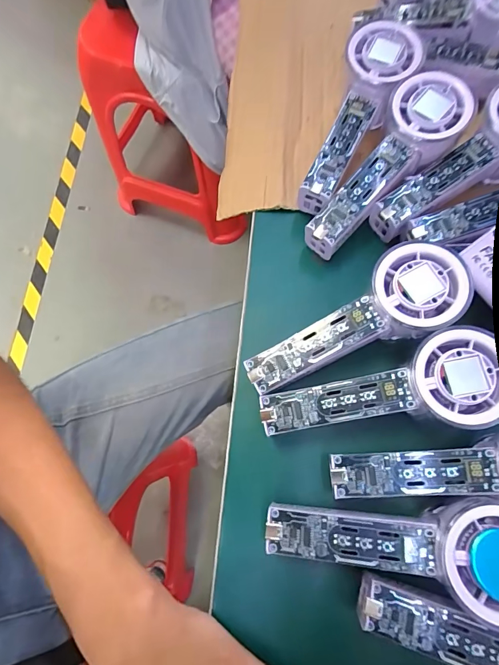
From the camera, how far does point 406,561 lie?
20.8 cm

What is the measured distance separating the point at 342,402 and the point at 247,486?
9.3 centimetres

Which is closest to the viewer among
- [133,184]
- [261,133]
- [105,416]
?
[261,133]

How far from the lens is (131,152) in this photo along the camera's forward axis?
4.757 ft

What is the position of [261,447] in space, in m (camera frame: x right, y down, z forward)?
(0.009, 0.082, 0.274)

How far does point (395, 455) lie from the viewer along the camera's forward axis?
22.9 centimetres

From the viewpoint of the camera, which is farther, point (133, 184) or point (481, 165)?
point (133, 184)

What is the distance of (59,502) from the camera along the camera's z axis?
0.272 metres

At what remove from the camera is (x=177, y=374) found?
47.0cm

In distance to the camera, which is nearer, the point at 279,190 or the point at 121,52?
the point at 279,190

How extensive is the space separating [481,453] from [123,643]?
0.769ft

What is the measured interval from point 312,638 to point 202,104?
80.9 cm

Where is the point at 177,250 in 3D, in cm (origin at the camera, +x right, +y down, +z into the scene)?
(-21.7, -24.8, 117.5)

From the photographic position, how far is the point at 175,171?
137.7cm

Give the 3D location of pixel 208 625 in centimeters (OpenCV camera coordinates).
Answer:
(-2.4, 17.5, 23.2)

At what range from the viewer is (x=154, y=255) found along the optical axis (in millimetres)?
1170

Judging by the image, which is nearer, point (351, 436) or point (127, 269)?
point (351, 436)

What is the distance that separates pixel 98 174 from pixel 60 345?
2.134ft

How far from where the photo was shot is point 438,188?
11.05 inches

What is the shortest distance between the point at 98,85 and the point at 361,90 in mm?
743

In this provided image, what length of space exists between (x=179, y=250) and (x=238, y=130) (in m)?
0.835

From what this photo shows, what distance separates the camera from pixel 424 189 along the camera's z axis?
282 mm

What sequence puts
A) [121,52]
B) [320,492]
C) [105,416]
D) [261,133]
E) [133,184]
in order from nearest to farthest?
[320,492] < [261,133] < [105,416] < [121,52] < [133,184]
